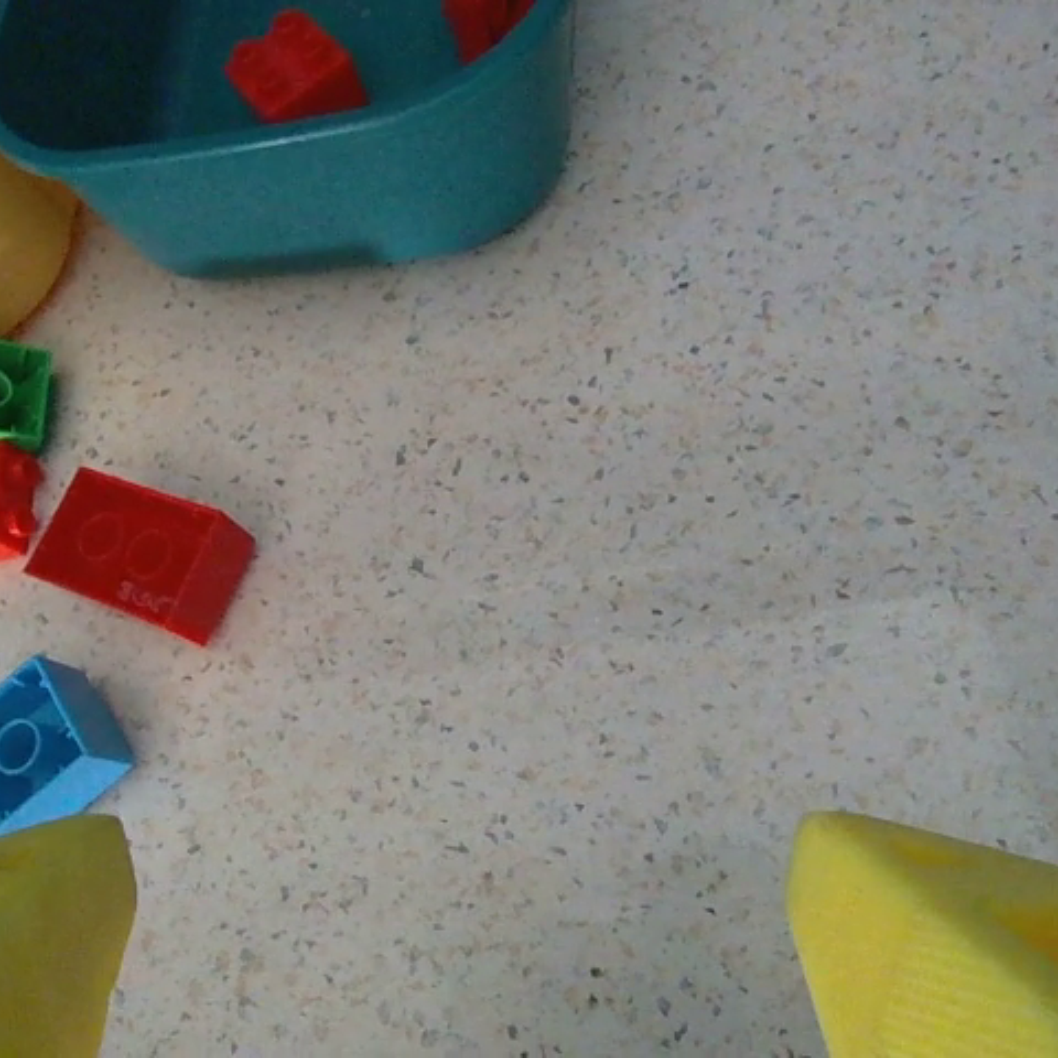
**Question:** At a 2 cm opening, is the red lego near (155,556) too wide for the gripper fingers?
**Answer:** yep

**Question:** To be placed on the blue lego near (40,748), does the red lego near (155,556) have to go down or up in the frame?
**Answer:** down

